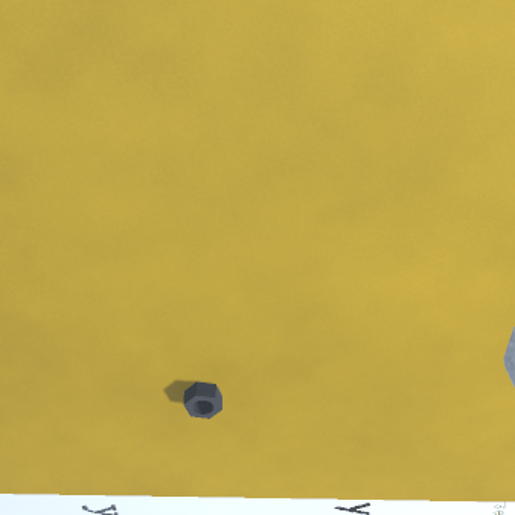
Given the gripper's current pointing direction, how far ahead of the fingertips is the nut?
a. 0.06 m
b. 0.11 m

b. 0.11 m

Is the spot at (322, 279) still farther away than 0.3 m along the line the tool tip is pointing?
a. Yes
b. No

b. No

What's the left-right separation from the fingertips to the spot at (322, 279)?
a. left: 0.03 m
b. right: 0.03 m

b. right: 0.03 m

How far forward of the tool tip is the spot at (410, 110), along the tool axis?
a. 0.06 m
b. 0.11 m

b. 0.11 m

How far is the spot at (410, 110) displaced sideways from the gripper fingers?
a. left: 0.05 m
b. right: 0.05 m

b. right: 0.05 m

